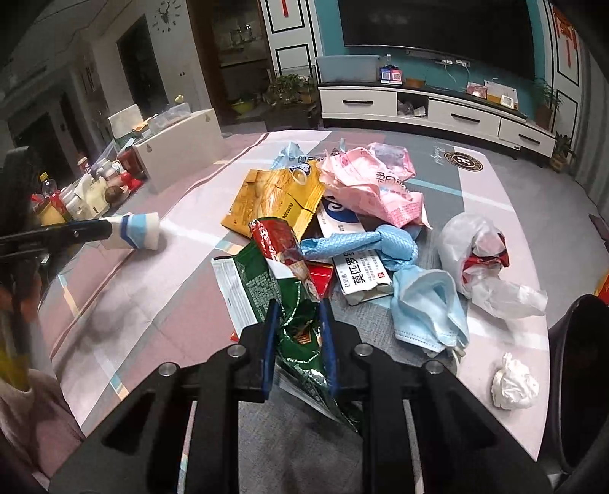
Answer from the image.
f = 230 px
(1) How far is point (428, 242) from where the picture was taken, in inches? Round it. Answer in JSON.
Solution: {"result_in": 9}
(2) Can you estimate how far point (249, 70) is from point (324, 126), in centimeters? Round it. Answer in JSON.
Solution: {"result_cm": 195}
